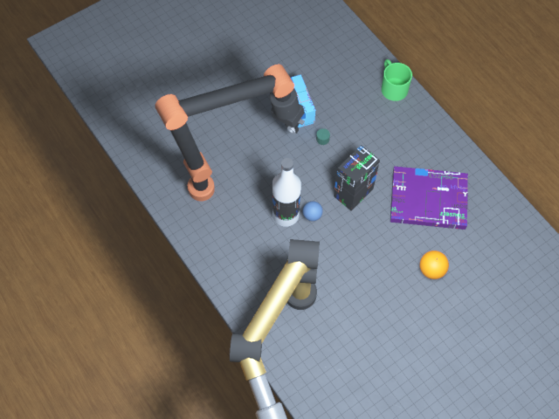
Between the bottle at column 286, row 195 and the mug at column 396, row 80, the lens is nearest to the bottle.
In this image, the depth of the ball at column 313, row 210 is roughly 2.4m.
For point column 380, row 15 versus point column 554, row 384, closer to the camera is point column 554, row 384.
Relative to the camera, the box at column 355, row 177 sits at a depth of 2.3m.
The distance from the camera to point column 362, row 159 is 2.3m.
The picture puts point column 207, row 188 at a depth of 2.4m.
Of point column 304, row 284 and point column 299, row 80, the shallower in depth is point column 304, row 284.
